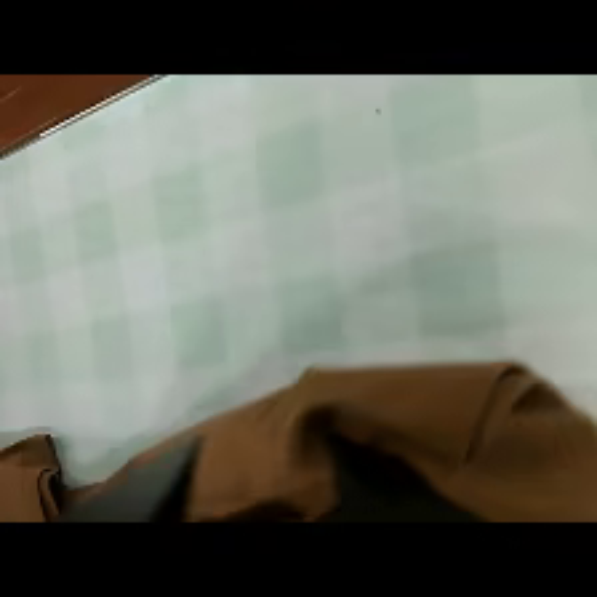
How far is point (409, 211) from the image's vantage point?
289mm

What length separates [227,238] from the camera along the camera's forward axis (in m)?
0.351

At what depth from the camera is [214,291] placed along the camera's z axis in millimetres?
360

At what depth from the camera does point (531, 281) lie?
26.3 centimetres

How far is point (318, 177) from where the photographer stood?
1.029ft

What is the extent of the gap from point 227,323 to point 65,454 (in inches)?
7.45

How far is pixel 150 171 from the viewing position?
1.238 feet

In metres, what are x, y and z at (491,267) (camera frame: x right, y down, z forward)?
(0.103, -0.028, 0.271)

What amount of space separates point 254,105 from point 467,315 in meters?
0.159

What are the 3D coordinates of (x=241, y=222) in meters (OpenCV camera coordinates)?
(-0.010, -0.062, 0.344)

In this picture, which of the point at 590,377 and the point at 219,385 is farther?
the point at 219,385

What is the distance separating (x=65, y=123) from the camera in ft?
1.359

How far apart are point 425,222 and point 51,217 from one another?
27.2 cm

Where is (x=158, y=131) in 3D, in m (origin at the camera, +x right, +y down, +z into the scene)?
(-0.061, -0.121, 0.370)

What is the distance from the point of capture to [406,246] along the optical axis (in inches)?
11.49

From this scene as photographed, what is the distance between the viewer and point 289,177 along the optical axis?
1.060 feet

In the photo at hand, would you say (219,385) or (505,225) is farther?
(219,385)

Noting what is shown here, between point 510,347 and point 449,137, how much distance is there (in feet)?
0.323

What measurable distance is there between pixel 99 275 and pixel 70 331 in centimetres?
5.3

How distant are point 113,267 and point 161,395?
0.299 feet

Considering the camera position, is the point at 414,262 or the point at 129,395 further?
the point at 129,395
